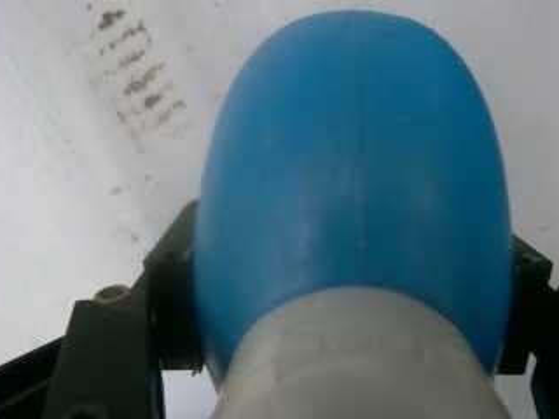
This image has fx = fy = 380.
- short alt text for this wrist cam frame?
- Blue rounded object between black gripper jaws
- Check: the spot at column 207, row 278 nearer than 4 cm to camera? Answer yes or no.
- no
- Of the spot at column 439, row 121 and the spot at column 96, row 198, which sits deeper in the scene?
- the spot at column 96, row 198
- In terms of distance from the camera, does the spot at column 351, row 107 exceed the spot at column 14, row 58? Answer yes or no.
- no
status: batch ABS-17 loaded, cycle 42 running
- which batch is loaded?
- Batch ABS-17 is loaded.
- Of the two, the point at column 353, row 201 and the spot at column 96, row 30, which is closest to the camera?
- the point at column 353, row 201
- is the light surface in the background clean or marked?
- It's marked, with a patch of brown smudges and specks.
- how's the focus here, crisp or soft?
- Slightly soft
